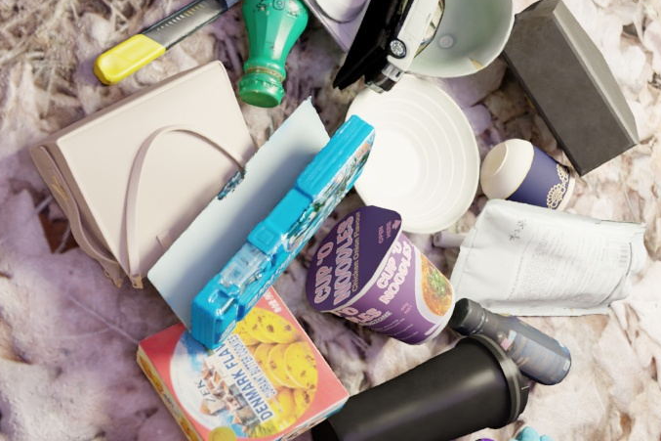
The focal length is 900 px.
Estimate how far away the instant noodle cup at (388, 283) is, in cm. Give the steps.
Opposite edges: (313, 255), (453, 307)
Real span ≈ 15.4 cm
Span in the image = √((453 - 313)² + (307 - 255)²) = 149 px
Distance from the camera = focal length × real span / span in the image = 900 × 15.4 / 149 = 93.0 cm
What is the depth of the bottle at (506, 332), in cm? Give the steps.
Opposite edges: (454, 308), (567, 373)
Real span ≈ 15.2 cm
Span in the image = √((567 - 454)² + (373 - 308)²) = 130 px
Distance from the camera = focal length × real span / span in the image = 900 × 15.2 / 130 = 105.2 cm
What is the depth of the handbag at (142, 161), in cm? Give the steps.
Opposite edges: (69, 224), (251, 133)
Real span ≈ 18.9 cm
Span in the image = √((251 - 69)² + (224 - 133)²) = 203 px
Distance from the camera = focal length × real span / span in the image = 900 × 18.9 / 203 = 83.8 cm
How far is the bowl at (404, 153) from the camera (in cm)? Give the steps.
Opposite edges: (408, 74), (410, 233)
Real span ≈ 17.6 cm
Span in the image = √((410 - 408)² + (233 - 74)²) = 159 px
Distance from the camera = focal length × real span / span in the image = 900 × 17.6 / 159 = 99.6 cm
